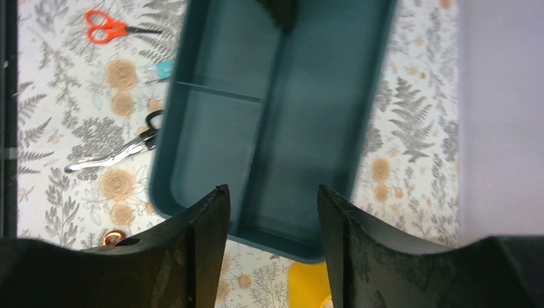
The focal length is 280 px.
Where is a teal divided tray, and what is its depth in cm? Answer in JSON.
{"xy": [271, 95], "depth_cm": 22.7}
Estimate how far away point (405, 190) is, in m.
0.500
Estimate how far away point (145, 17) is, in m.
0.377
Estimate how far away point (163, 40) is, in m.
0.384
